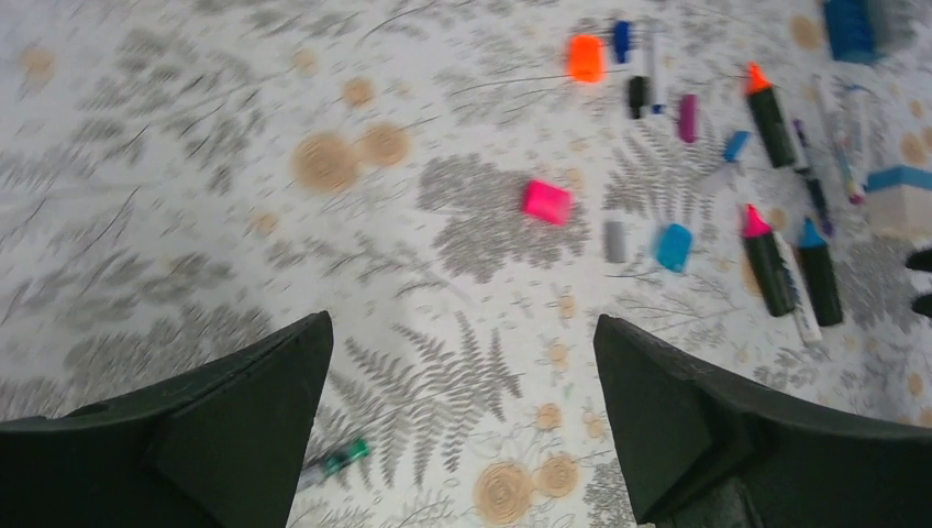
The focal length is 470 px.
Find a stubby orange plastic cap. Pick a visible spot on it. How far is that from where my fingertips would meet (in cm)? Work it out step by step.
Where the fingertips would meet: pixel (461, 328), depth ~ 14.9 cm
Stubby orange plastic cap: pixel (586, 57), depth ~ 36.6 cm
Ahead = object depth - fingertip depth = 36.6 - 14.9 = 21.7 cm
Right of the fingertips ~ 9.4 cm
Down from the fingertips ~ -18.3 cm
Total distance = sqrt(ahead**2 + right**2 + down**2) = sqrt(21.7**2 + 9.4**2 + (-18.3)**2) = 29.9 cm
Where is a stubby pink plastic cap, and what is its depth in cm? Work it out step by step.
Position in the image: (546, 202)
Opposite edges: (523, 193), (570, 210)
Apparent span = sqrt((570 - 523)**2 + (210 - 193)**2) = 50 px
Actual span ~ 3.5 cm
Distance = focal length * actual span / apparent span = 470 * 3.5 / 50 = 32.9 cm
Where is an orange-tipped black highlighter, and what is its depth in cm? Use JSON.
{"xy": [770, 112], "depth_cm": 42.0}
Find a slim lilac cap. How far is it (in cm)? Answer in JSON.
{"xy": [688, 117], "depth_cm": 39.5}
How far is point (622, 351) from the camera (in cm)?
12.4
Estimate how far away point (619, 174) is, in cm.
37.1
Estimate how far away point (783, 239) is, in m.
0.420
